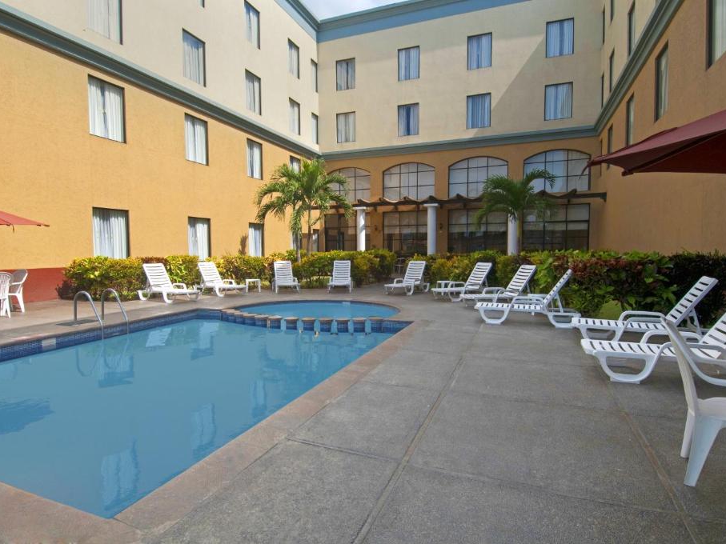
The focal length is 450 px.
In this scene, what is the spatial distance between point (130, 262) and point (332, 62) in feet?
55.2

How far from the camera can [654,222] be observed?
11.0 meters

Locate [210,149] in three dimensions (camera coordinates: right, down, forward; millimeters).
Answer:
(-5480, -4399, 15850)

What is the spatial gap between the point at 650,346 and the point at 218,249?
1439 cm

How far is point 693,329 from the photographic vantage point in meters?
6.07

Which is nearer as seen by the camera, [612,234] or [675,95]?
[675,95]

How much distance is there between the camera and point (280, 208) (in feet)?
53.0

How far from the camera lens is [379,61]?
23.0 m

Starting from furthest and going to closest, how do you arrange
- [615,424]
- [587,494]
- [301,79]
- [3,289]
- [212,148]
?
[301,79] → [212,148] → [3,289] → [615,424] → [587,494]

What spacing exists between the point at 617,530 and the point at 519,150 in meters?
21.2

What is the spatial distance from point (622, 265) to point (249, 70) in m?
16.1

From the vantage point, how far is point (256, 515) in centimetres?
234

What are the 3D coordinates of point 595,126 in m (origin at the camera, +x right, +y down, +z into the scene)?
(10.10, -6.31, 19.72)

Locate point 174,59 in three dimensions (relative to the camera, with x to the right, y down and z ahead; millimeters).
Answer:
(-6124, -6883, 14307)

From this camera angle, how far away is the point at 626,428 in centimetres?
345

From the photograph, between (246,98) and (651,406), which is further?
(246,98)

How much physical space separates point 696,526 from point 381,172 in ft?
72.9

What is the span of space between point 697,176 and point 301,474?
8899 mm

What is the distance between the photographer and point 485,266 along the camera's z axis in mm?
12137

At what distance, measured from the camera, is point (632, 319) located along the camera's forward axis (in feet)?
22.3

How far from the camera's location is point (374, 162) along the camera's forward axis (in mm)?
23603

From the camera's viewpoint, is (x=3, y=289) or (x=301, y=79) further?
(x=301, y=79)

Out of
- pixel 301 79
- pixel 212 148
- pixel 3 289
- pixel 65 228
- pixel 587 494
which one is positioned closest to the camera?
pixel 587 494
